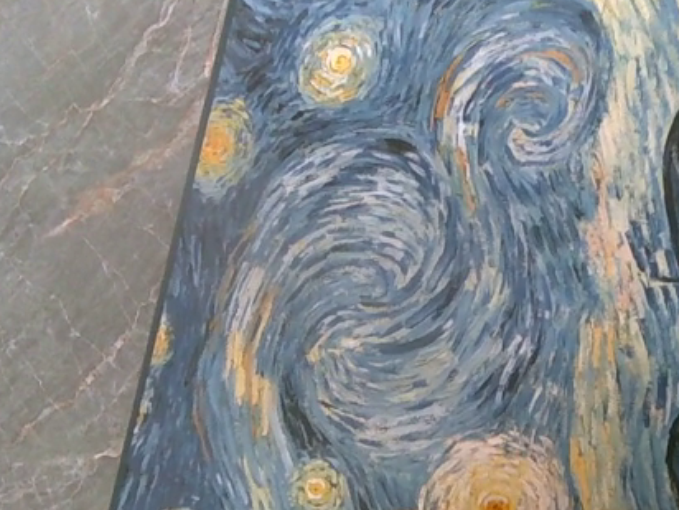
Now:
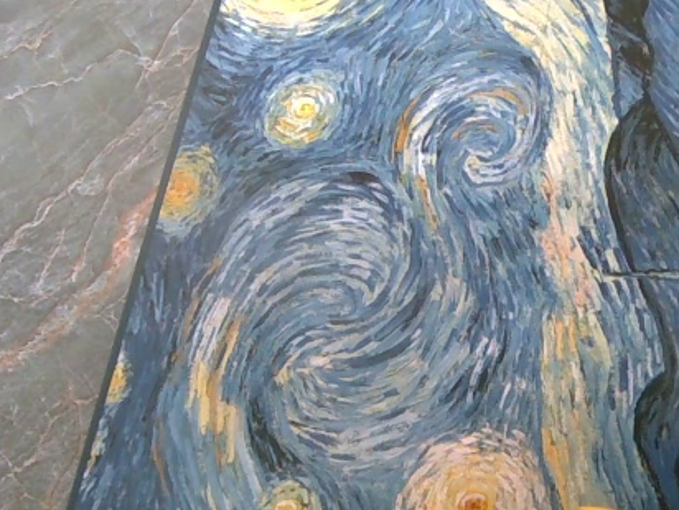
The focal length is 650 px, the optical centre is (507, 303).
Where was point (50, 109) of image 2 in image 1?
out of view
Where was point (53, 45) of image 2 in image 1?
out of view
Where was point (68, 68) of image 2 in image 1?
out of view
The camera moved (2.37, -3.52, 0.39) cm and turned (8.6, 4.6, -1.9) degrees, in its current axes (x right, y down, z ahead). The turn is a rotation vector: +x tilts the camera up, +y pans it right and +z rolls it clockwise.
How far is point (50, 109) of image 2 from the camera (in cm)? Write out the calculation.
Match in image 1: out of view, so can't triangulate
Depth by eye ≈ 20.2 cm
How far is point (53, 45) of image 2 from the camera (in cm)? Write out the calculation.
Match in image 1: out of view, so can't triangulate
Depth by eye ≈ 20.7 cm
